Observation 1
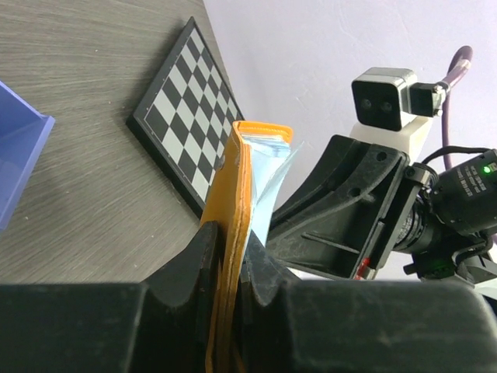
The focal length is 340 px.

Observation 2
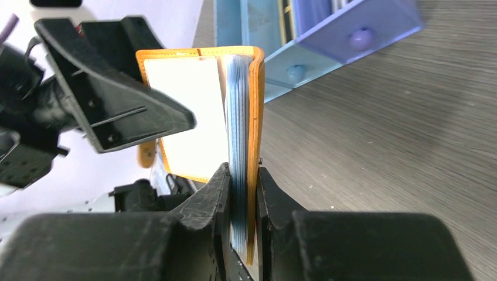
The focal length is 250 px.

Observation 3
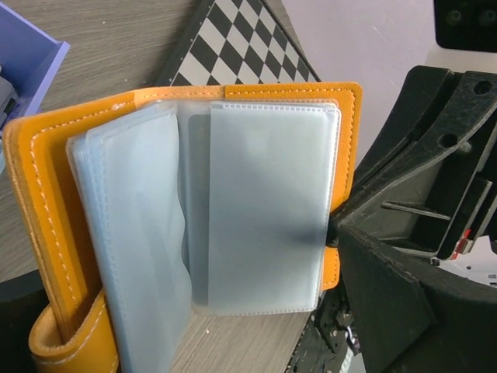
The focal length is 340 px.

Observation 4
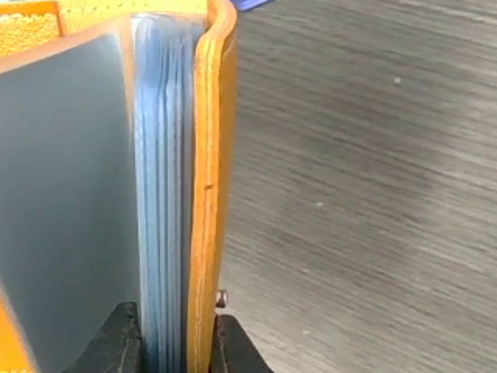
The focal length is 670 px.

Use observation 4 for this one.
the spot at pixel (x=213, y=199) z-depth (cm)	10.1
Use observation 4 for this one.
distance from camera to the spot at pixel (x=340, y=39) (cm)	26.6
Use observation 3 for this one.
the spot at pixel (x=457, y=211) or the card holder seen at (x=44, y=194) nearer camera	card holder seen at (x=44, y=194)
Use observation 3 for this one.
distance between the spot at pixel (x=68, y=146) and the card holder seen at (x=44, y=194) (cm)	1.0
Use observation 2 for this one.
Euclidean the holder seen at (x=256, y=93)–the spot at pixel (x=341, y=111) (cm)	18.3
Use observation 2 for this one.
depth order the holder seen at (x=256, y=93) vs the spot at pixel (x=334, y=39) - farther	spot at pixel (x=334, y=39)
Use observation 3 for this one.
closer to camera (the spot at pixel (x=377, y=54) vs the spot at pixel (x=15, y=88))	spot at pixel (x=15, y=88)
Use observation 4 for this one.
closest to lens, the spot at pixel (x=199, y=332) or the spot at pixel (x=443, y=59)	spot at pixel (x=199, y=332)
